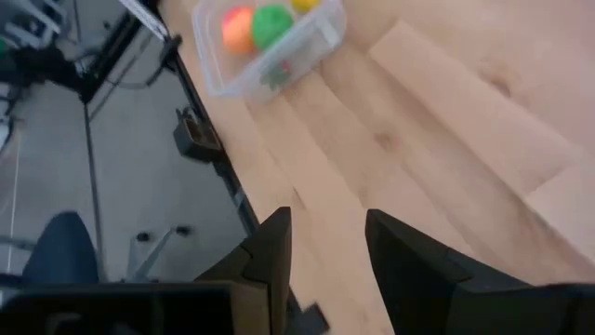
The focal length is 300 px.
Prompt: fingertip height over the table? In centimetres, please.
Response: I'd estimate 15.8 centimeters.

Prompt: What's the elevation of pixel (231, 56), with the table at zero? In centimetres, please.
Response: Its height is 3.5 centimeters.

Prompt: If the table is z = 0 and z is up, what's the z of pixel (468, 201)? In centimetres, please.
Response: It's 0.0 centimeters up.

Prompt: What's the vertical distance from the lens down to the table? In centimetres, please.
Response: It's 25.5 centimeters up.

